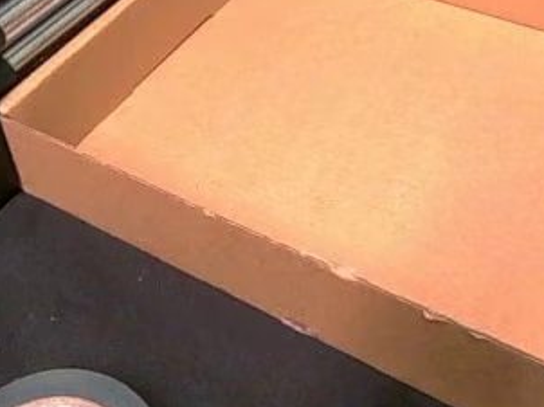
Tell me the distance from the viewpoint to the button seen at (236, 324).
not in view
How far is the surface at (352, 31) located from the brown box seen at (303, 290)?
165 millimetres
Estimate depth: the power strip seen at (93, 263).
not found
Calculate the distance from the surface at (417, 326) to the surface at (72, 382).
93 millimetres
